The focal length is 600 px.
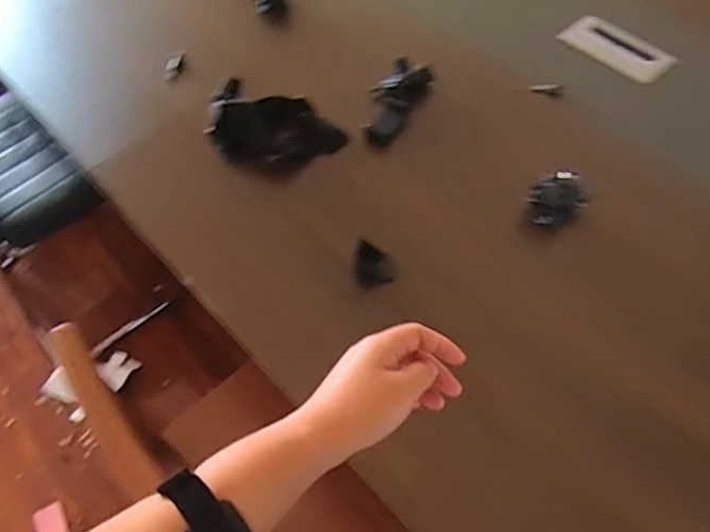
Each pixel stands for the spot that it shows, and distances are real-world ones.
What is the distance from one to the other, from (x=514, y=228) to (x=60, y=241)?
1156 mm

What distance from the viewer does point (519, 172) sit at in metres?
0.831

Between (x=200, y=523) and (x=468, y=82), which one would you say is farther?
(x=468, y=82)

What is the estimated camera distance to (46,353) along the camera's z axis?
1.339m

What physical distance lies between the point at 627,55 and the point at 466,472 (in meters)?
0.660

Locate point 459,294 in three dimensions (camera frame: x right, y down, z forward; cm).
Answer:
(13.0, 3.6, 76.8)

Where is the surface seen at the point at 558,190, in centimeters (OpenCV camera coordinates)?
(25.0, -9.3, 75.9)

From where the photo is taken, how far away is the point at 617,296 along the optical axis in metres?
0.776

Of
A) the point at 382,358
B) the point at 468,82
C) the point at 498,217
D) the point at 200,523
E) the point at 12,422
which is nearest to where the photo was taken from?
the point at 200,523

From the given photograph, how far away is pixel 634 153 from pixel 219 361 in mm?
964

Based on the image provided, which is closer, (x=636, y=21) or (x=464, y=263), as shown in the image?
(x=464, y=263)

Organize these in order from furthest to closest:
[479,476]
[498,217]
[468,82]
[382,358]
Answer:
[468,82]
[498,217]
[479,476]
[382,358]

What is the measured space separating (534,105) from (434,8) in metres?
0.255

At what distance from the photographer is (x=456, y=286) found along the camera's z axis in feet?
2.520

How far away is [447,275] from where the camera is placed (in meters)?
0.769

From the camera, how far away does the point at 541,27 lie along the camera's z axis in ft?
3.208

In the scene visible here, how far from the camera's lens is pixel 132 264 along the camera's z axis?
1684mm

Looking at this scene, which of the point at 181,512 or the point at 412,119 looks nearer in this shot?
the point at 181,512

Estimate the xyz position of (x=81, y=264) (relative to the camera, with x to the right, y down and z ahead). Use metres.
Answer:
(-0.730, -0.004, 1.570)

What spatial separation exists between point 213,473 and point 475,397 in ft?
1.559

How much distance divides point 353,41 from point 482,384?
56.8 cm

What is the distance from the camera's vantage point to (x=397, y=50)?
37.29 inches

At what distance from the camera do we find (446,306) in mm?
763
